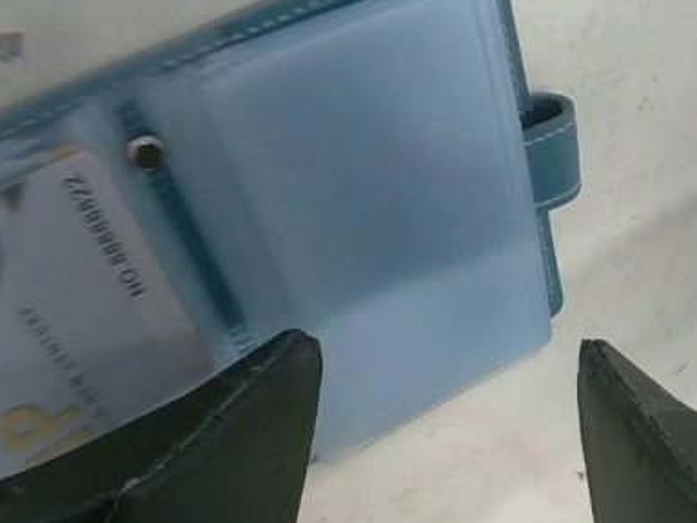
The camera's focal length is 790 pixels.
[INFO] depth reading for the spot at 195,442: 3.7 inches
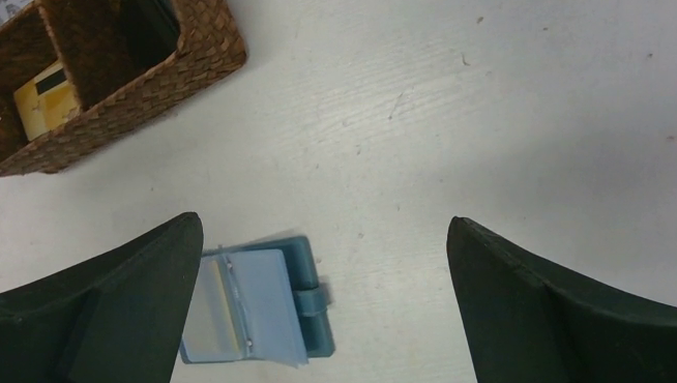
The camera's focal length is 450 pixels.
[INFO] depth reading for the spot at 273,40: 14.0 inches
